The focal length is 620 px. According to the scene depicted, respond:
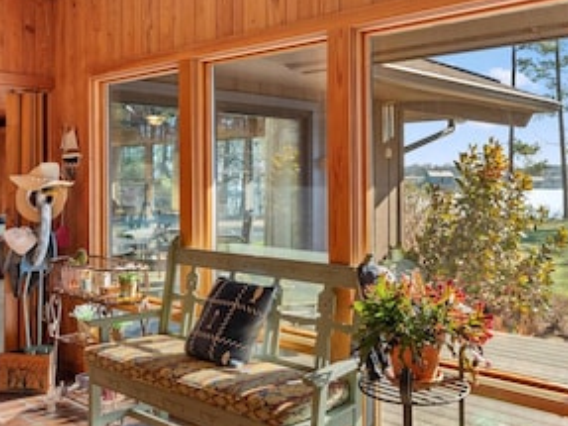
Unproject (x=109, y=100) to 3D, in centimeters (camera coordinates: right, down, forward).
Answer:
(-124, -83, 458)

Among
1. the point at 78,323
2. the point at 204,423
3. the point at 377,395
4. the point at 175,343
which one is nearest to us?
the point at 377,395

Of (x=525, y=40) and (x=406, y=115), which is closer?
(x=525, y=40)

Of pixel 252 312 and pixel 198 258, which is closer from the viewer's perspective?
pixel 252 312

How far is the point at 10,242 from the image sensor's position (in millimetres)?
4330

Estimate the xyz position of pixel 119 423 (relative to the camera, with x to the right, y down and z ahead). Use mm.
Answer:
(-936, 1210, 3780)

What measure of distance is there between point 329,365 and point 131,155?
7.88 ft

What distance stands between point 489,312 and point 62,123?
3.55 m

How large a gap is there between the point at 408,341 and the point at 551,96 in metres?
1.12

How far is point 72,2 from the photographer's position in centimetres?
464

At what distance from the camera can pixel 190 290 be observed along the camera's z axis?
360 cm

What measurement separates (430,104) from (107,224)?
109 inches

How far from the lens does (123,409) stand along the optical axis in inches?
142

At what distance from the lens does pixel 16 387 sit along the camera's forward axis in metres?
4.38

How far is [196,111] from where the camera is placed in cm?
376

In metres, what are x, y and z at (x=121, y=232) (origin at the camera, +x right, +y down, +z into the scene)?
(-1.15, 0.13, 4.62)

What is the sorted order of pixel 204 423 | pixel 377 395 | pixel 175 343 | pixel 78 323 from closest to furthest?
pixel 377 395
pixel 204 423
pixel 175 343
pixel 78 323

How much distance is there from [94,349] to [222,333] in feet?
2.69

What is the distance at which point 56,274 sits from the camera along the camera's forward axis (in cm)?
461

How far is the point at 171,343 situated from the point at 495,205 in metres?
1.85

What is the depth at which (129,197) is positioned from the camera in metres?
4.53

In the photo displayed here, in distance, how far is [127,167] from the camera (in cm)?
450

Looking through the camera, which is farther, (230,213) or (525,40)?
(230,213)
